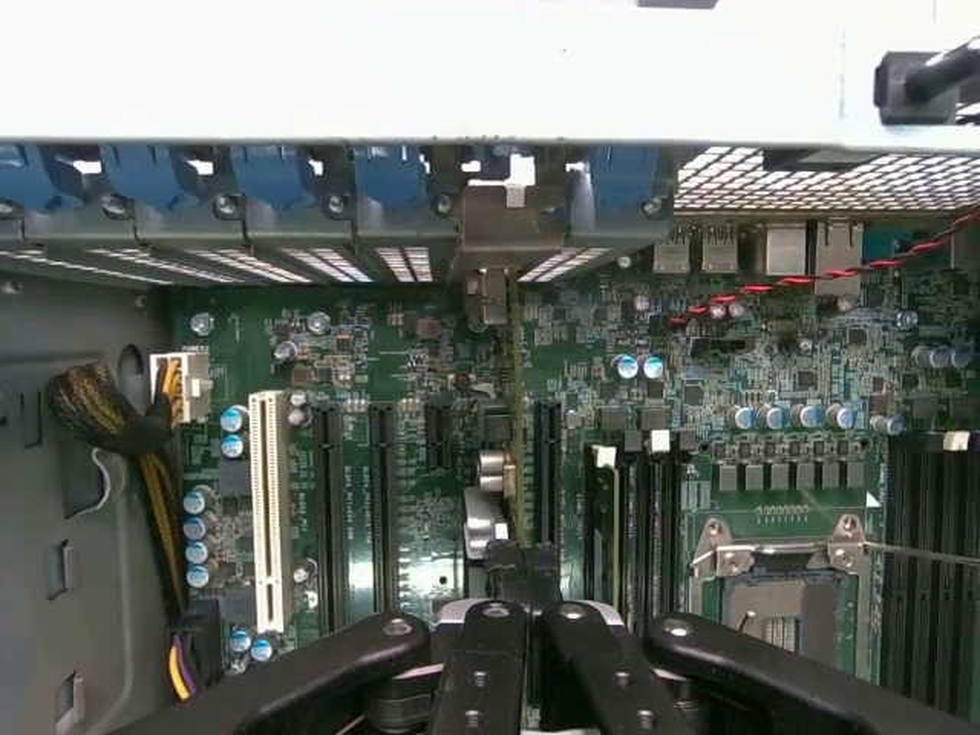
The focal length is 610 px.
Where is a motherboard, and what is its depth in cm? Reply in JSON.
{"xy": [702, 460], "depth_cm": 23.5}
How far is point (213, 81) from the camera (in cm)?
7.2
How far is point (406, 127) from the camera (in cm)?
7.4
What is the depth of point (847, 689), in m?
0.082
